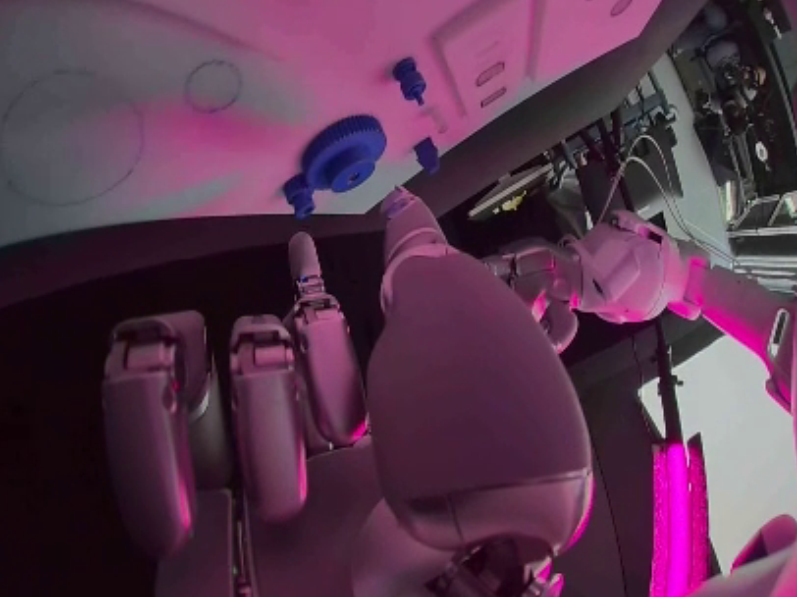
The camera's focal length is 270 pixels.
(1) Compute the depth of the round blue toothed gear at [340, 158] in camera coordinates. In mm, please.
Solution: 161 mm or so.
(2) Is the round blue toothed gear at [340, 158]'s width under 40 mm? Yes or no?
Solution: no
